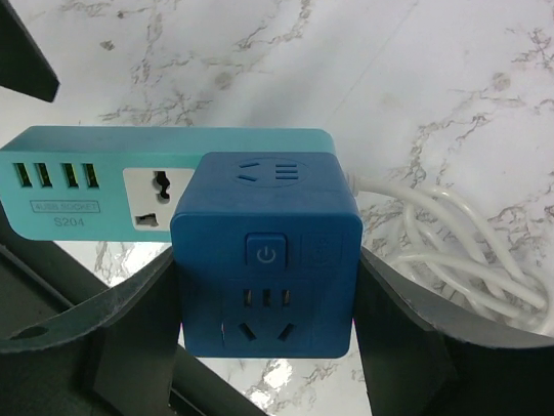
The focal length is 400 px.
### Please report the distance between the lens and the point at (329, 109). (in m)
0.282 metres.

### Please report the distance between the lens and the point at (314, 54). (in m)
0.285 metres.

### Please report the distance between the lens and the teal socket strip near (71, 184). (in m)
0.182 metres.

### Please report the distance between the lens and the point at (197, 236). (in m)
0.123 metres.

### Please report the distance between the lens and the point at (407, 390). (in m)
0.087 metres.

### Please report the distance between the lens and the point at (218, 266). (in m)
0.127 metres.

